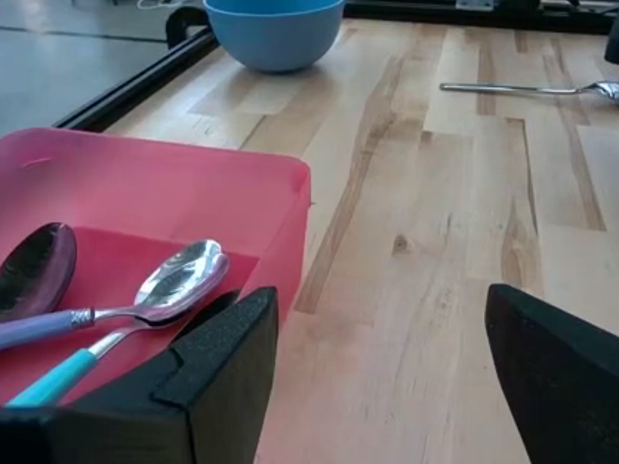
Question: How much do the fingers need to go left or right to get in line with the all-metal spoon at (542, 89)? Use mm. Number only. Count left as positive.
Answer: -195

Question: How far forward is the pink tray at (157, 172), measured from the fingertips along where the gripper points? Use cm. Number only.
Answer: 17.0

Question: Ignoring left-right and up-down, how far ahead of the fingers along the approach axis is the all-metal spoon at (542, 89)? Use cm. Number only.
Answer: 40.4

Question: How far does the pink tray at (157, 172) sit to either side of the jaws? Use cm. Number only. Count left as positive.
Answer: +11.4

